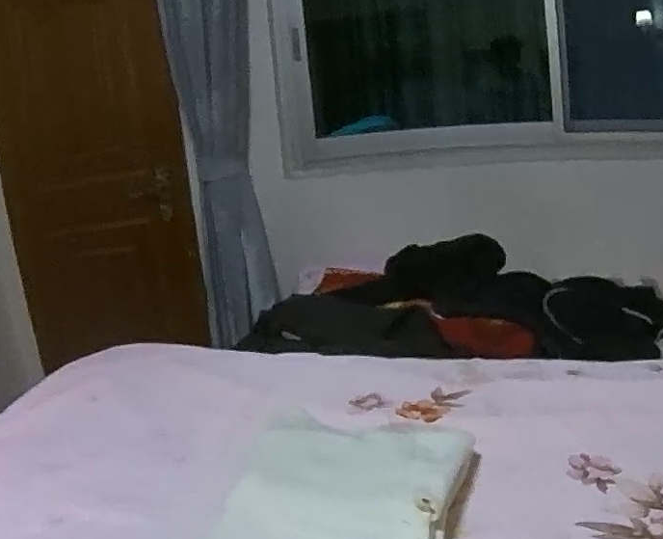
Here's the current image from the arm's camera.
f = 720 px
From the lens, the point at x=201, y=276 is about 2.48 meters away.
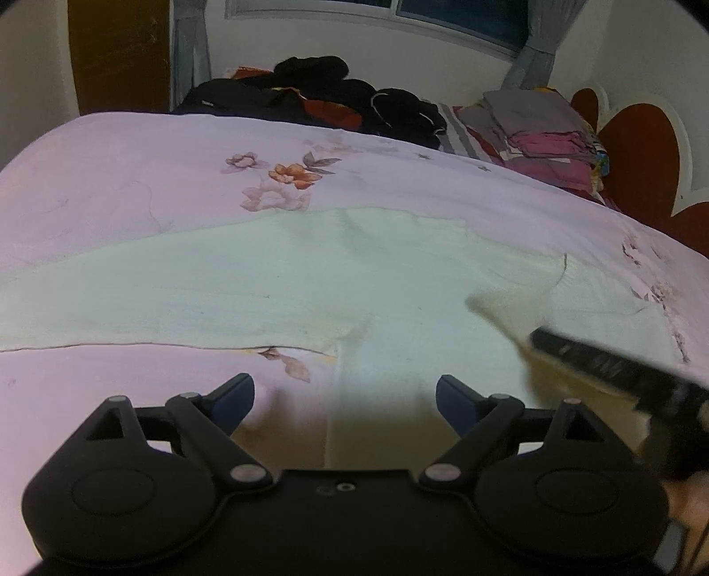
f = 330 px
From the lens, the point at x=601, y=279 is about 0.33 meters away.
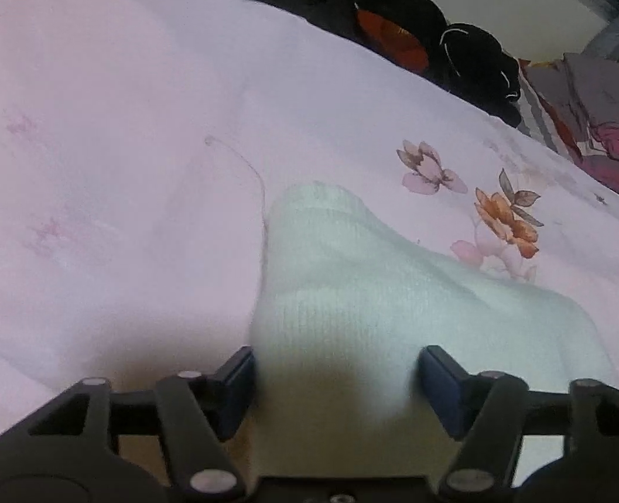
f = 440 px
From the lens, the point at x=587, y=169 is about 1.09 meters away.
